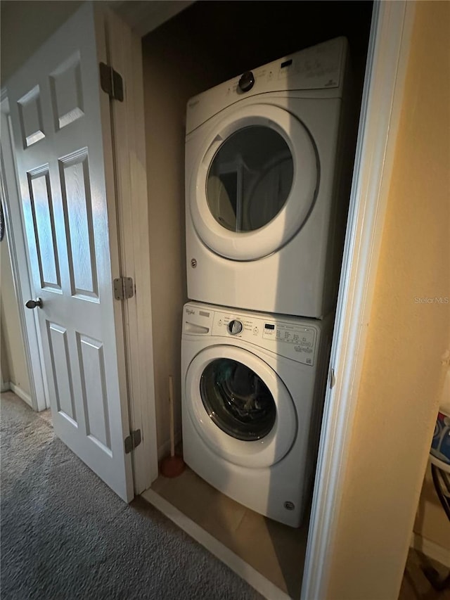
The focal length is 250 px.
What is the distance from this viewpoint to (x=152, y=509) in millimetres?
1171

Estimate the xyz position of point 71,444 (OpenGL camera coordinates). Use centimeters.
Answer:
(-88, -82, -146)

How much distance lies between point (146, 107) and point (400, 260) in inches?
46.2

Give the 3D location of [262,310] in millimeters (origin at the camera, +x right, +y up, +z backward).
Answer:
(145, -41, -983)

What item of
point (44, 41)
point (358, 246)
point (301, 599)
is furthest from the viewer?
point (44, 41)

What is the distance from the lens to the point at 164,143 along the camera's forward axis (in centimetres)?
119

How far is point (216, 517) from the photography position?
1.16m

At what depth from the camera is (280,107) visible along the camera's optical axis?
33.2 inches

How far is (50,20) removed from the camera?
3.39ft

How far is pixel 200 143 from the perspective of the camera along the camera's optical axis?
1.04 m

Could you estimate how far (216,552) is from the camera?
102 cm

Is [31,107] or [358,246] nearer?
[358,246]

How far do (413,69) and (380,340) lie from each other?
1.79 feet

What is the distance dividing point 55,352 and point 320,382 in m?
1.34

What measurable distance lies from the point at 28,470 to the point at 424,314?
6.26ft

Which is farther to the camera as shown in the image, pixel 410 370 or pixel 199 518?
pixel 199 518

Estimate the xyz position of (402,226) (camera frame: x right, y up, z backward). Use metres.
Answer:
(0.38, 0.16, -0.54)

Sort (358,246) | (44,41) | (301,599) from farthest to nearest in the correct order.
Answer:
(44,41)
(301,599)
(358,246)

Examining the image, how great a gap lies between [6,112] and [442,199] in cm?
207

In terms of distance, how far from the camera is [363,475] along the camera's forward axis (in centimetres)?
67

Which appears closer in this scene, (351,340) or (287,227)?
(351,340)

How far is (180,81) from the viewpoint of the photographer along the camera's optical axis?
4.02ft

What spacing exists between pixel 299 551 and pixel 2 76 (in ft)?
8.30
